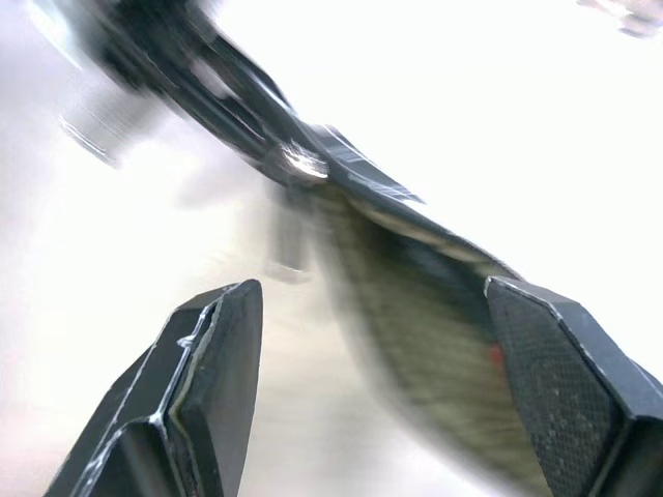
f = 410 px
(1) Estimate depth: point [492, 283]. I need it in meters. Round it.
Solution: 0.10 meters
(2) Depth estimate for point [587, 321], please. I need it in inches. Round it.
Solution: 3 inches
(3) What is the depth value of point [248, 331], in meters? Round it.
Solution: 0.08 meters
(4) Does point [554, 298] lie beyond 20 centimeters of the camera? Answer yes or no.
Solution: no
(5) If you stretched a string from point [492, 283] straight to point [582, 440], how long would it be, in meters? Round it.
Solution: 0.04 meters
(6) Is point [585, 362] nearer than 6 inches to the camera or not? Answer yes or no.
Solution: yes
